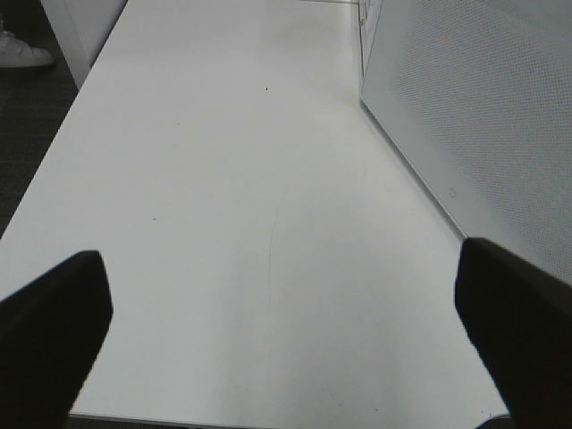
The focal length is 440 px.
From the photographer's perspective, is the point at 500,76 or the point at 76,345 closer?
the point at 76,345

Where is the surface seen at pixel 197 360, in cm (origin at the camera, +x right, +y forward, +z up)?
(-6.9, 35.0, -13.1)

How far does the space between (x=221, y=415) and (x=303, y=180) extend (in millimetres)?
235

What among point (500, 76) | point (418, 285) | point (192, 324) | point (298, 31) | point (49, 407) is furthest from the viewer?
point (298, 31)

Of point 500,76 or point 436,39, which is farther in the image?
point 436,39

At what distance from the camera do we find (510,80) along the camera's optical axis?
0.316m

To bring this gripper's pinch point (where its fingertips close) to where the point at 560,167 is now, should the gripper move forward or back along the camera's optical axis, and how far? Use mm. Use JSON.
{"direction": "forward", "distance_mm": 175}

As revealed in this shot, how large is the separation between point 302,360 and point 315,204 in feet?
0.513

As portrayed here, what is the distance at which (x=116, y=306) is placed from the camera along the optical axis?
376 millimetres

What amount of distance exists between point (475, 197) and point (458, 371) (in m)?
0.145

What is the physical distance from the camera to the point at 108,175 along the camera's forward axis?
462mm

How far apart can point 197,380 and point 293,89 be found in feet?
1.176

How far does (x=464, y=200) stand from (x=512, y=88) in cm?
11.9

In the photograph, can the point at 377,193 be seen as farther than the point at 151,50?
No

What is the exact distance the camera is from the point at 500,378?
10.5 cm

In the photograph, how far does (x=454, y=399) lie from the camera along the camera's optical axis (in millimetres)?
339

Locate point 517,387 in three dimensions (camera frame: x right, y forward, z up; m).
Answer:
(0.051, 0.098, -0.042)

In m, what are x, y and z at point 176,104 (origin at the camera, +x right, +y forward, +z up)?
(-0.130, 0.534, 0.110)

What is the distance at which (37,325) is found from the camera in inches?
3.52

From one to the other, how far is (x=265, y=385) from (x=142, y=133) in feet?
1.006

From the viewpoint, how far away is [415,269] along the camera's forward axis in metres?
0.406

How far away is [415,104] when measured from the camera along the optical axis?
0.431 meters

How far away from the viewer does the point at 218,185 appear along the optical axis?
0.459m

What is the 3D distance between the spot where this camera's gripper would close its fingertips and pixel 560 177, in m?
0.260

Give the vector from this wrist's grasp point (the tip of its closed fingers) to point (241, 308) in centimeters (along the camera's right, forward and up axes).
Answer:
(-3.6, 25.7, -6.6)

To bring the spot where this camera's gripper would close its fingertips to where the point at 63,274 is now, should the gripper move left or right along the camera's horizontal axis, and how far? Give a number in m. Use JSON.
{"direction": "left", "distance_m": 0.051}

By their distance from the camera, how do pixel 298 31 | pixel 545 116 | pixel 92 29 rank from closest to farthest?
pixel 545 116 < pixel 92 29 < pixel 298 31
